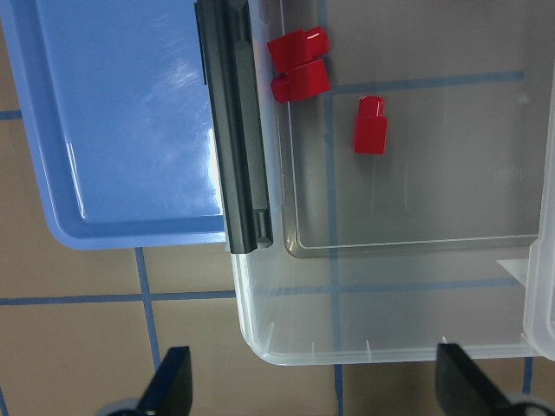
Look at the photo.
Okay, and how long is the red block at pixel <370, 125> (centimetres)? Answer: 5.8cm
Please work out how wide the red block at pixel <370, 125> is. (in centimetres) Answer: 3.1cm
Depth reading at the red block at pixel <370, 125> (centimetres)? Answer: 40.2cm
